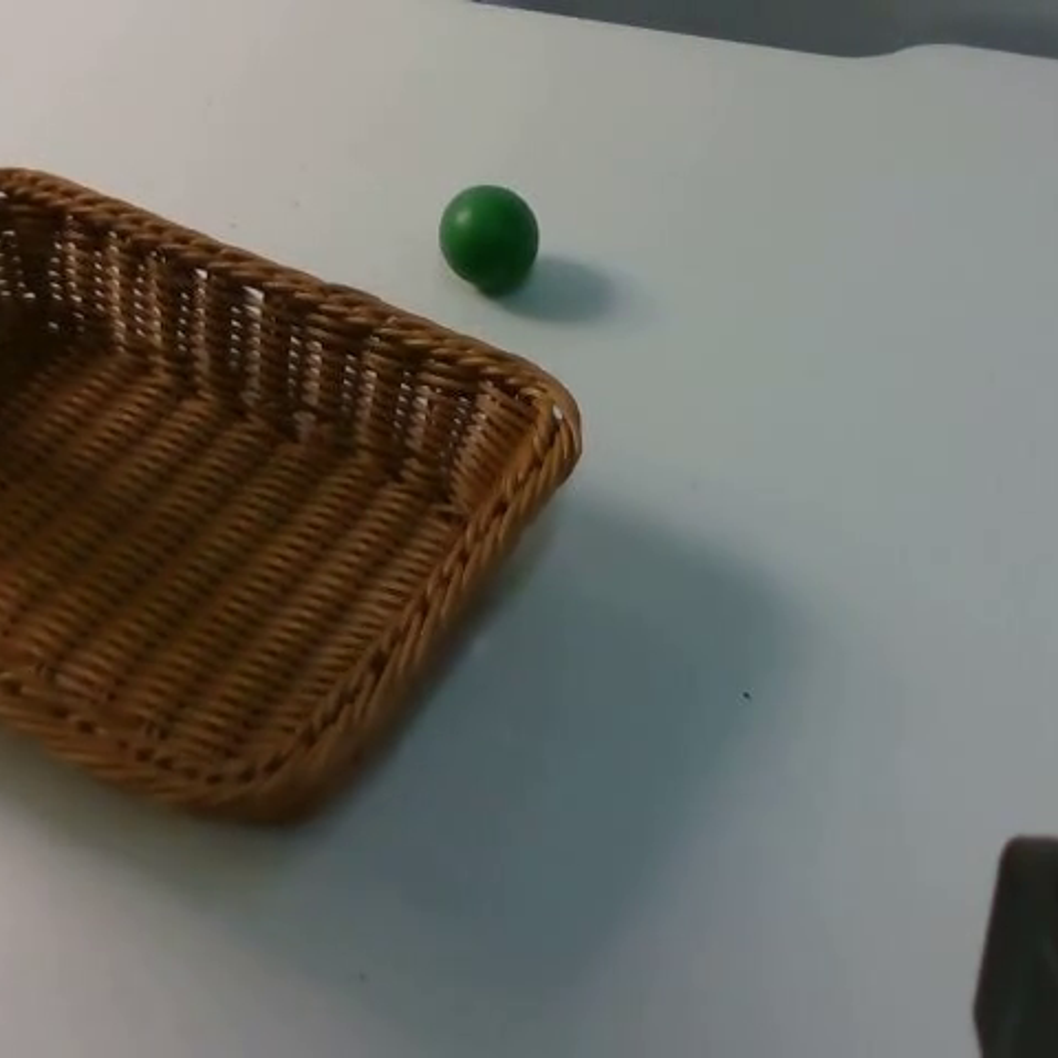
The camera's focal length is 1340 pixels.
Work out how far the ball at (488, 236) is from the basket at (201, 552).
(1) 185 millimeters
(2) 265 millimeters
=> (1)
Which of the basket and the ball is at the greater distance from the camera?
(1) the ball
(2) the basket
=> (1)
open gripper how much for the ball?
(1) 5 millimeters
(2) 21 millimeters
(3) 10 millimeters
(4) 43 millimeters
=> (4)
